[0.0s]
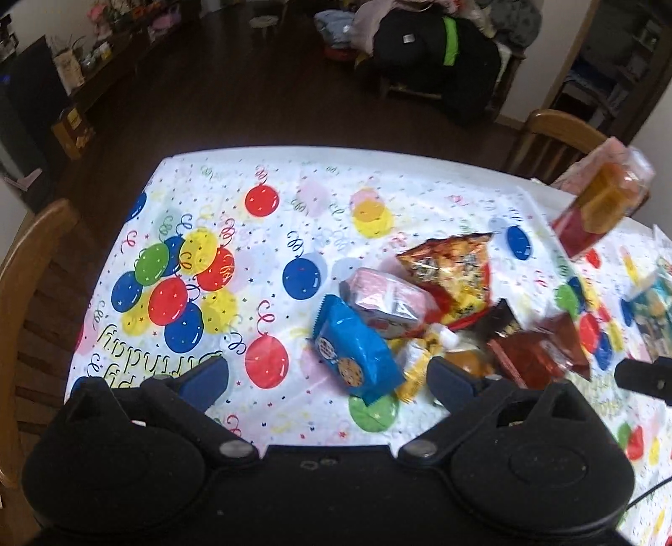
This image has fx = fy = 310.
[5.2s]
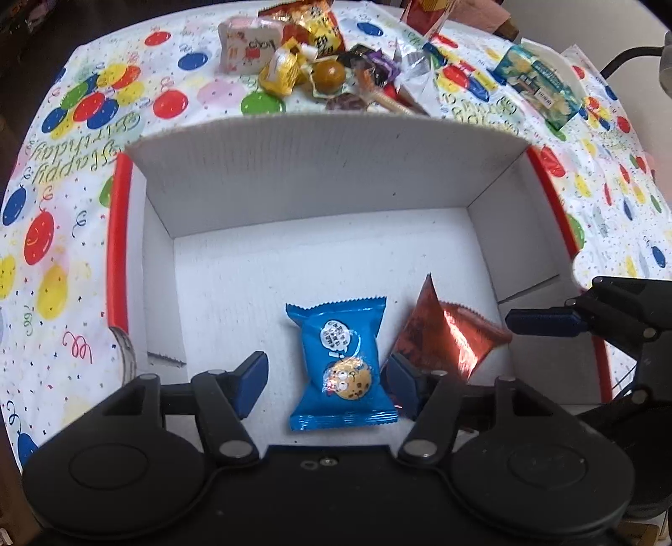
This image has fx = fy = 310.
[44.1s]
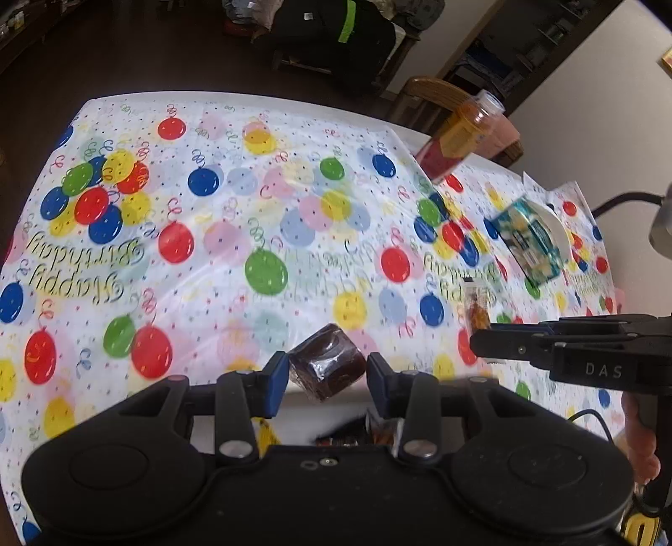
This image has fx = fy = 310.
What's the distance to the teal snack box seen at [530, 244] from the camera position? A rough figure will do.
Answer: 19 inches
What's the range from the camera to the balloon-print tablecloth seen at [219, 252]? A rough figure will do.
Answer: 12 inches
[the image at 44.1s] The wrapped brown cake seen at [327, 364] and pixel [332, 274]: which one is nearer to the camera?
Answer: the wrapped brown cake seen at [327, 364]
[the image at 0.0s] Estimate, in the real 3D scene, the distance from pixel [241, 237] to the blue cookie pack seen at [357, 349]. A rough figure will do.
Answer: 7 inches
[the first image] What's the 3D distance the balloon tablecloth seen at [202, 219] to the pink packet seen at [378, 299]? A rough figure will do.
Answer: 9 inches
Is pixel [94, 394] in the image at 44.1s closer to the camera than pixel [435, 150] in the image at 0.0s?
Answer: yep
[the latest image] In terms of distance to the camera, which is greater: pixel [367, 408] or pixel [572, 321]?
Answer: pixel [367, 408]
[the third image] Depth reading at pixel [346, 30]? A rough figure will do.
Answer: 51 inches
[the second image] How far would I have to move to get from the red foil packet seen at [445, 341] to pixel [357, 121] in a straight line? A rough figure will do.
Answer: 6 inches
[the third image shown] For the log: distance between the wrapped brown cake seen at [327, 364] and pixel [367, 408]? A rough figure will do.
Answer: 7 inches
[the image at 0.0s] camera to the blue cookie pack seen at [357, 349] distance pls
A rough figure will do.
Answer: 9 inches
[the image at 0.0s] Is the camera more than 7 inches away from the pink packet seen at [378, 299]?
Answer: yep
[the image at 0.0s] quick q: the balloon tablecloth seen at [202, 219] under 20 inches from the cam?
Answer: yep
